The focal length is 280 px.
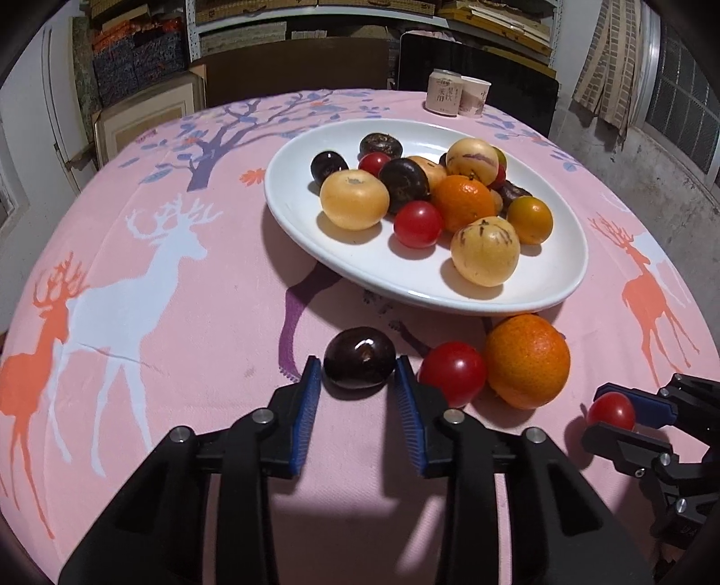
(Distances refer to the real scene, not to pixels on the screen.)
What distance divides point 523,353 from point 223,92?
53.99 inches

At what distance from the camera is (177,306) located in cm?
14.5

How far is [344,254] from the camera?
16.0cm

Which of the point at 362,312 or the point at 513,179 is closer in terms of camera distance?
the point at 362,312

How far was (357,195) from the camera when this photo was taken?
0.509 feet

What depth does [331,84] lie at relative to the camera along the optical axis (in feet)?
3.181

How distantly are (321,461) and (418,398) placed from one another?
54 mm

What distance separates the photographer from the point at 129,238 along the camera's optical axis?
176mm

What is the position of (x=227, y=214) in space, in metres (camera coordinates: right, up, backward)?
(-0.103, 0.066, -0.199)

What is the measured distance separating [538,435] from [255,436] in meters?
0.085

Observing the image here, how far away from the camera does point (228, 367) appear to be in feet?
0.415

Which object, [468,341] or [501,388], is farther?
[468,341]

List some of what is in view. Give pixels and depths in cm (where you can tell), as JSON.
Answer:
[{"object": "dark purple fruit", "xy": [358, 362], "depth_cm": 11.3}, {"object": "paper cup", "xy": [474, 95], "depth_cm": 39.4}, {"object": "loose red tomato", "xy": [452, 373], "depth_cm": 10.5}, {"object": "drink can", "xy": [443, 94], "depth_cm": 38.5}, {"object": "white plate", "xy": [405, 279]}]

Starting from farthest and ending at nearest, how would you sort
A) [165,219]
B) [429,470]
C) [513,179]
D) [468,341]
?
[513,179]
[165,219]
[468,341]
[429,470]

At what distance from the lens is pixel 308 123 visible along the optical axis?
0.338 metres

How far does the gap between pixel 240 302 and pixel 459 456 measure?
5.35 inches

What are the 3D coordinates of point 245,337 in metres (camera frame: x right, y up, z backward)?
(-0.059, -0.022, -0.138)

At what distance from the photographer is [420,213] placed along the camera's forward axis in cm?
15.4
